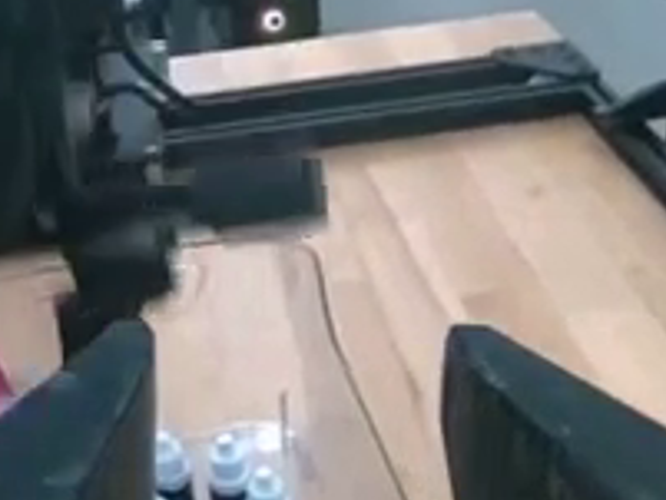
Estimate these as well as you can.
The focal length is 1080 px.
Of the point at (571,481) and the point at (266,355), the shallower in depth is the point at (571,481).
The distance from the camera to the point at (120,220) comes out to 0.27 m.
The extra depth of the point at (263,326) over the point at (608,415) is 0.52 m.
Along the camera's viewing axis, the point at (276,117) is 0.80 m out.
